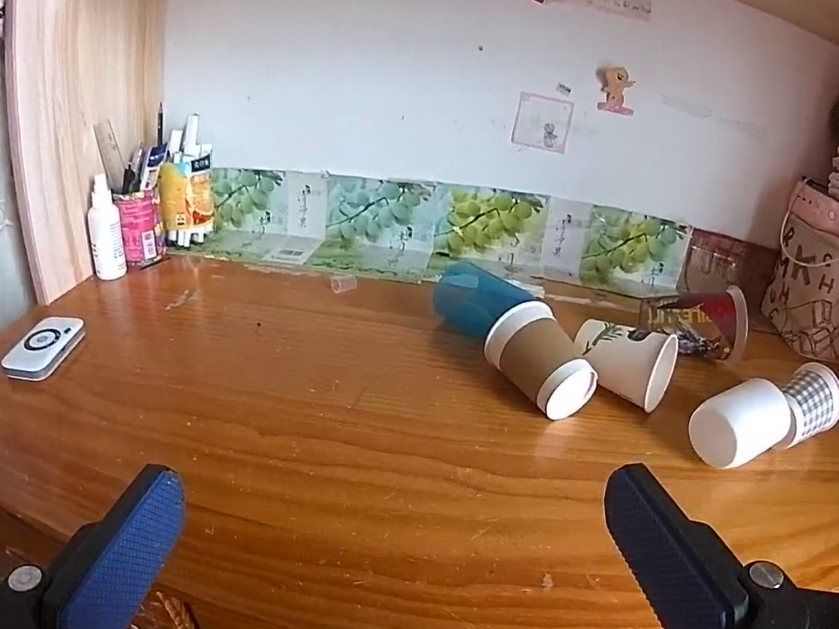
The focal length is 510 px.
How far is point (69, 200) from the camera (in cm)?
51.5
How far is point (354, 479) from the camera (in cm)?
32.9
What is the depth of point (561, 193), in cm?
63.0
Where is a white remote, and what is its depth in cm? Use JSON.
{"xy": [52, 339], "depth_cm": 41.4}
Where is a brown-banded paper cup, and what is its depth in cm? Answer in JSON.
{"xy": [527, 342], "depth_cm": 39.9}
